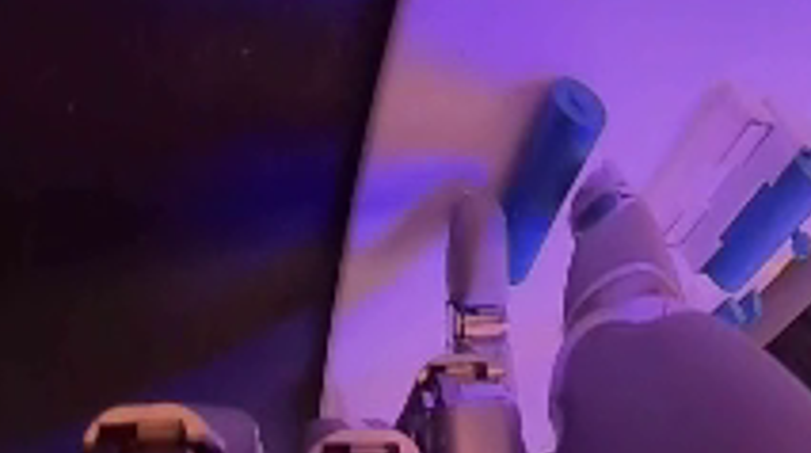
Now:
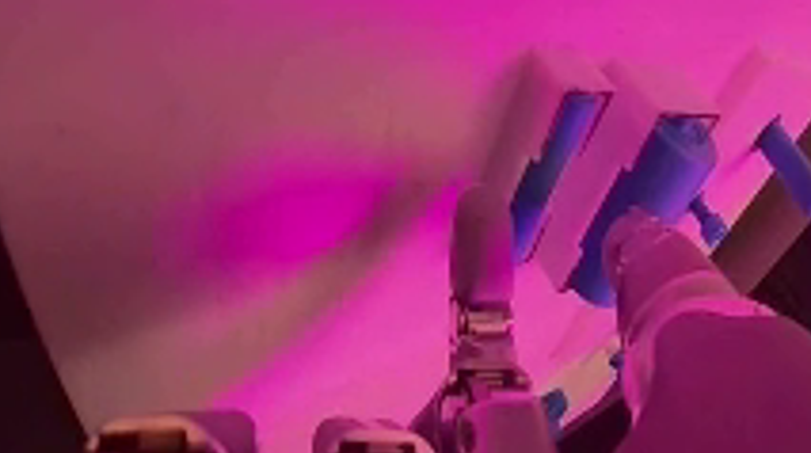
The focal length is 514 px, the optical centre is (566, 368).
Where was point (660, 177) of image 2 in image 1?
[783, 200]
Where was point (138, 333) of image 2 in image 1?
[412, 240]
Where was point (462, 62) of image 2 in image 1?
[684, 86]
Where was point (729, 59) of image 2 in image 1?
out of view
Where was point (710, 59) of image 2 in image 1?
out of view
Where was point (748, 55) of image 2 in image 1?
out of view
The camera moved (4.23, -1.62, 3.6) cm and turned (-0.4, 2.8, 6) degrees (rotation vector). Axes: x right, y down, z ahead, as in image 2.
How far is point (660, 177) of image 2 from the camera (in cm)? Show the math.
Match in image 1: (783, 200)
Lens distortion: too large to triangulate
Estimated depth ~ 14.4 cm
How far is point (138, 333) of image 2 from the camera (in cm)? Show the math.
Match in image 1: (412, 240)
Lens distortion: too large to triangulate
Estimated depth ~ 8.6 cm
